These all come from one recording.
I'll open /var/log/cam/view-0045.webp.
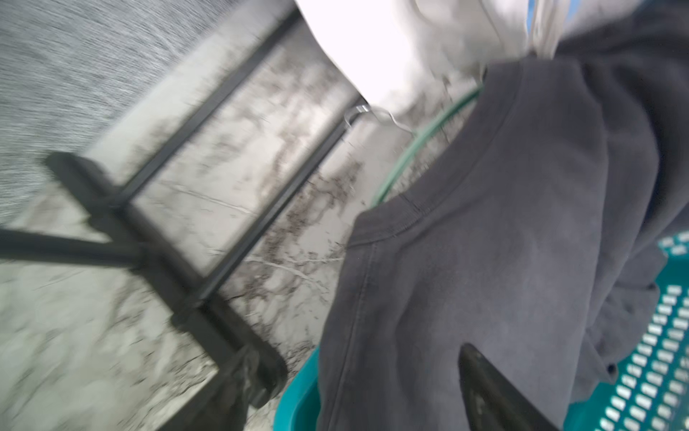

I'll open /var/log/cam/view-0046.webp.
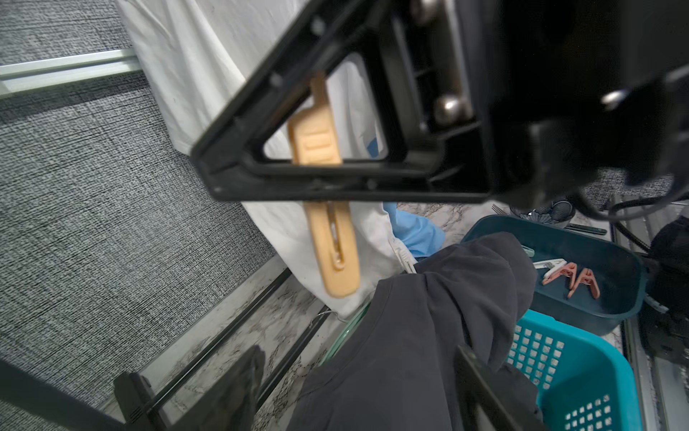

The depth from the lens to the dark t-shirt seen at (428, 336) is 0.29m.
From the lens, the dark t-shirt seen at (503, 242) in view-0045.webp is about 0.15m away.
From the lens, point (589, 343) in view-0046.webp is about 0.26m away.
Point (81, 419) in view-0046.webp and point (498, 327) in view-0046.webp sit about 0.46m from each other.
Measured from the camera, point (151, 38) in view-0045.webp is 0.35m away.
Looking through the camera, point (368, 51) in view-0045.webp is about 0.26m away.
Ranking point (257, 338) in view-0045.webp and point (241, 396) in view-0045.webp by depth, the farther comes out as point (257, 338) in view-0045.webp.
